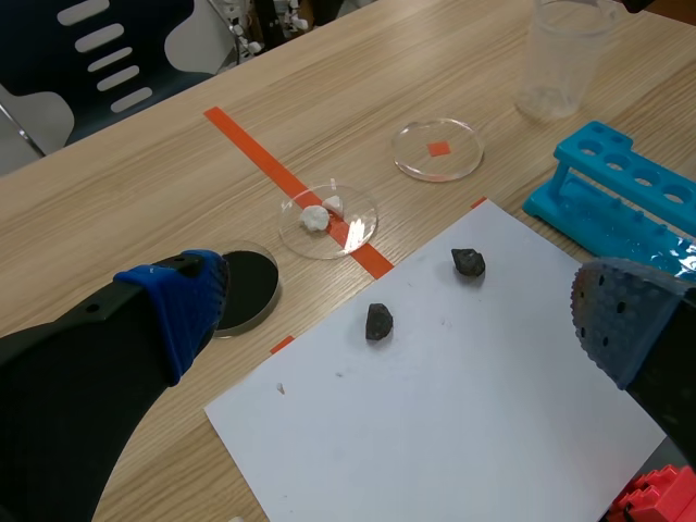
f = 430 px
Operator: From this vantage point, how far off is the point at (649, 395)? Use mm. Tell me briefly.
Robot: Somewhere near 86 mm.
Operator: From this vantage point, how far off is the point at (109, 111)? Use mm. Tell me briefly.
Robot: Somewhere near 1003 mm.
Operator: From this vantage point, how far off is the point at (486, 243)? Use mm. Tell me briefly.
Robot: Somewhere near 368 mm.
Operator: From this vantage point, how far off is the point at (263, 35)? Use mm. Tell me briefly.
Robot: Somewhere near 1774 mm.
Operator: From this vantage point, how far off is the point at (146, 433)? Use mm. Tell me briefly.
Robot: Somewhere near 295 mm.
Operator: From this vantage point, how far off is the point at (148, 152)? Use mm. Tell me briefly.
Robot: Somewhere near 473 mm.
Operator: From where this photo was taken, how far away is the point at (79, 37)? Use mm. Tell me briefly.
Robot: Maybe 870 mm.
